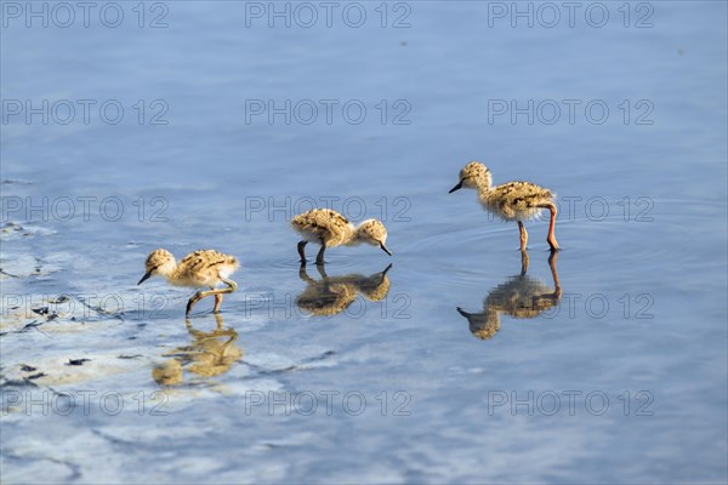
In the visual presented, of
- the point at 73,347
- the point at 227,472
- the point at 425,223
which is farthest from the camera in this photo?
the point at 425,223

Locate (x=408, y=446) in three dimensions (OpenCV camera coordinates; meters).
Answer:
(0.29, 1.34, 9.27)

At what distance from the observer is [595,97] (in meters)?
17.2

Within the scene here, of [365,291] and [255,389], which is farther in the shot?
[365,291]

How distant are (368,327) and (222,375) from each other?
57.8 inches

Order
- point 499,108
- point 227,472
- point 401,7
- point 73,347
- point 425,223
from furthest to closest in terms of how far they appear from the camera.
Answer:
point 401,7, point 499,108, point 425,223, point 73,347, point 227,472

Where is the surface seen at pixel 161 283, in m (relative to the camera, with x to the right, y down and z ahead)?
(-1.84, 0.37, 12.88)

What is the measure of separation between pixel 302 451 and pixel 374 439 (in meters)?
0.50

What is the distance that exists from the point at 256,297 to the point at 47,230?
114 inches

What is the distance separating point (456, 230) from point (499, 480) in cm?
534

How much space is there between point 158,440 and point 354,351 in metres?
2.05

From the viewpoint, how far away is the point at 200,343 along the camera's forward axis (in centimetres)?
1123

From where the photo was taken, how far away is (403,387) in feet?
33.6

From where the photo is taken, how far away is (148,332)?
1146 cm

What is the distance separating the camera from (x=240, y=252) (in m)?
13.4

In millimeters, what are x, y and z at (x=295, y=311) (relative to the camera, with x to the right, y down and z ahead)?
(-580, 580, 11969)

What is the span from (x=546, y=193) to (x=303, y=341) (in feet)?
10.6

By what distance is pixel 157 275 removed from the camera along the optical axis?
39.6 ft

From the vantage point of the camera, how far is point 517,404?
32.4 ft

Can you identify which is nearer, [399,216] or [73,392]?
[73,392]

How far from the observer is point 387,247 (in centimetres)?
1349

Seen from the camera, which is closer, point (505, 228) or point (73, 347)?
point (73, 347)

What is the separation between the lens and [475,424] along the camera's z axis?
9.57 meters
